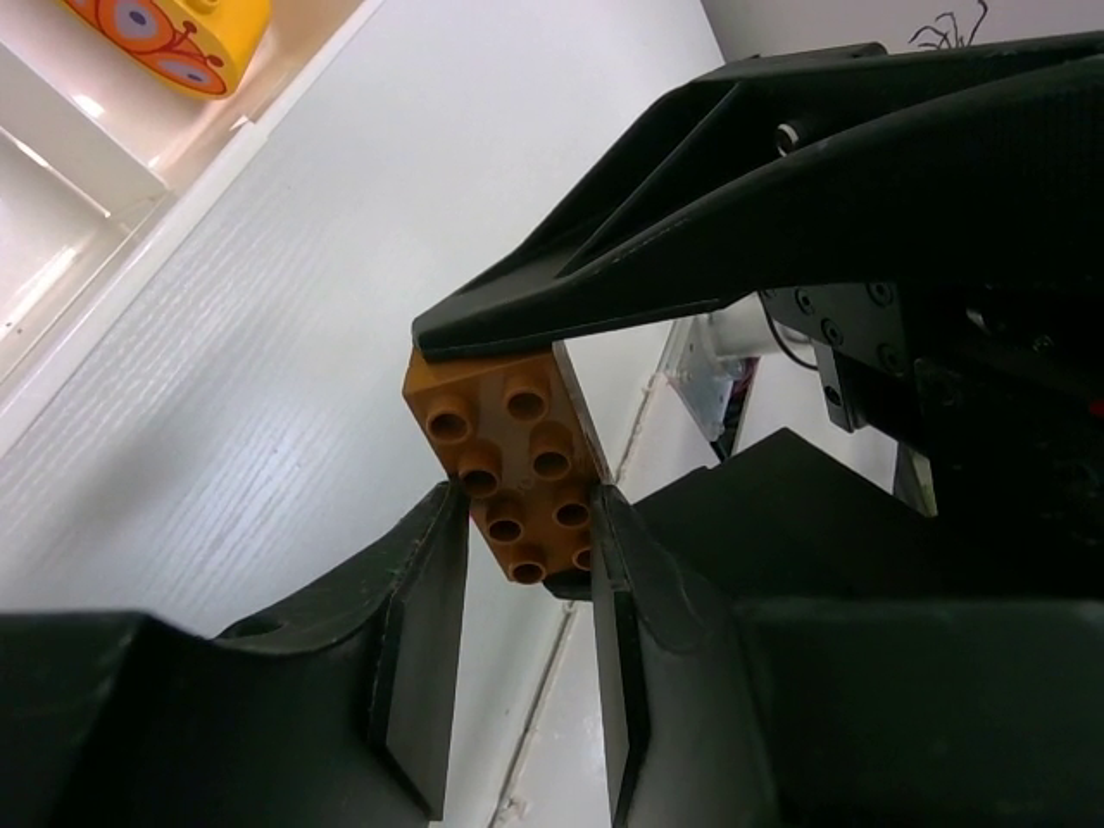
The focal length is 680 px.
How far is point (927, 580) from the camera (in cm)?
12.8
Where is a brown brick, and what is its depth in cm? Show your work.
Position in the image: (509, 433)
Edge pixels: (458, 481), (594, 432)
Span in pixels = sqrt((594 - 458)^2 + (481 - 432)^2) = 145 px
Actual span: about 3.0 cm
Distance from the camera = focal length * actual span / span in pixels = 680 * 3.0 / 145 = 14.1 cm
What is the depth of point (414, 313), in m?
0.308
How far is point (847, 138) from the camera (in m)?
0.081
